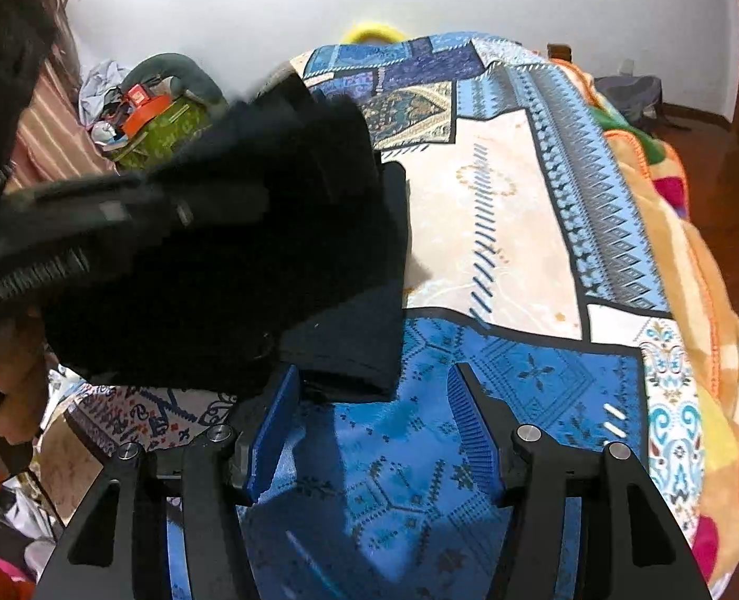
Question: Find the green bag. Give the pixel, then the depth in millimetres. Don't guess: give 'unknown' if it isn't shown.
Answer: (166, 127), 1193 mm

